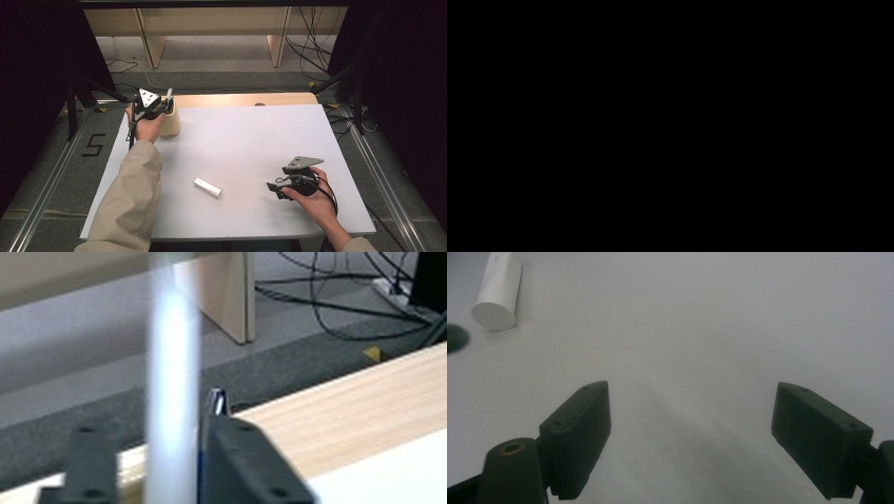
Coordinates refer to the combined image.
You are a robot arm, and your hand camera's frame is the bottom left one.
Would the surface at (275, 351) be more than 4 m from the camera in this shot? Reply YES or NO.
NO.

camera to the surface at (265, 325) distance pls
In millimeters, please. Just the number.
1861

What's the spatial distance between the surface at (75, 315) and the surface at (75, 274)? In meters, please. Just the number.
0.681

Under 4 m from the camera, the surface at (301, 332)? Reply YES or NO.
YES.

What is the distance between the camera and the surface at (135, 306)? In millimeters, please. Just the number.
2118

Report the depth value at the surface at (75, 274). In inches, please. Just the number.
56.2

